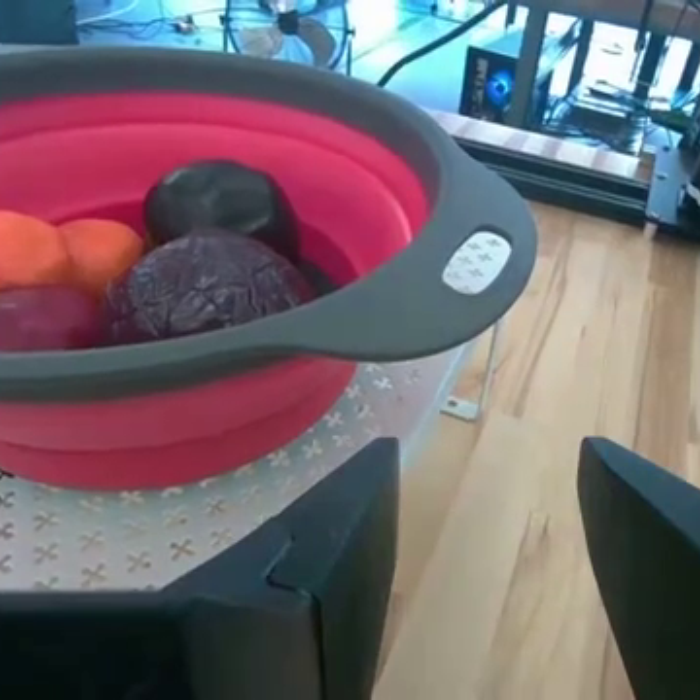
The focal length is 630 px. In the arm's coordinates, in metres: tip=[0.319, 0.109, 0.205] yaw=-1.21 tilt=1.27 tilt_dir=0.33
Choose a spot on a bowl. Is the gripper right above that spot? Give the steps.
Bowl: pixel (397, 185)
Going straight down, the gripper lands: below the picture
Gap right in the picture ≈ -0.026 m
Gap up in the picture ≈ 0.139 m
Picture right, in the arm's axes = (cos(yaw), sin(yaw)) = (cos(-1.21), sin(-1.21)) = (0.353, -0.936)
Picture up, in the arm's axes = (-sin(yaw), cos(yaw)) = (0.936, 0.353)
Move = gap right * picture right + gap up * picture up = -0.026 * (0.353, -0.936) + 0.139 * (0.936, 0.353) = (0.121, 0.073) m
New position = tip + move = (0.319, 0.109) + (0.121, 0.073) = (0.440, 0.182) m
Distance to move = sqrt(0.121^2 + 0.073^2) = 0.141 m
Lined up (within 0.02 m)? 0.141 >= 0.02, so no
